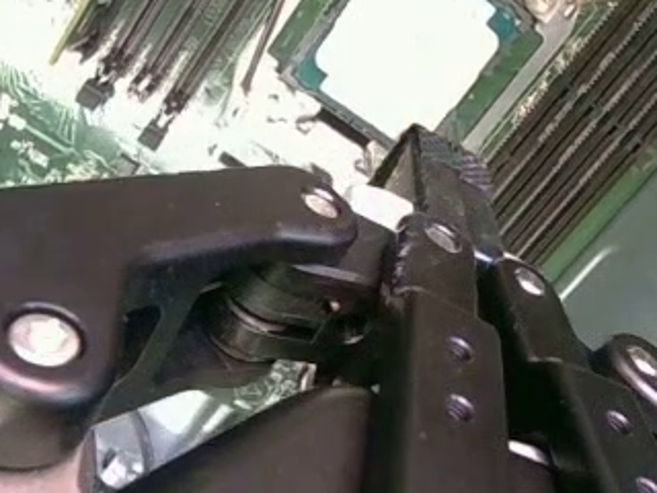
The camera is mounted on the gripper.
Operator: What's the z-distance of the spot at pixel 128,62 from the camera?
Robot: Approximately 24.3 cm
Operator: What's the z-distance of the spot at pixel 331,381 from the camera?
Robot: Approximately 12.0 cm
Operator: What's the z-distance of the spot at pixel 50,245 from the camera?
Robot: Approximately 8.4 cm
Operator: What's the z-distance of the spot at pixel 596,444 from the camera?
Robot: Approximately 9.1 cm
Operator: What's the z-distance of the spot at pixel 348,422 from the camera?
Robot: Approximately 8.6 cm
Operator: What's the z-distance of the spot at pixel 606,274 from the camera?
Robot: Approximately 25.8 cm
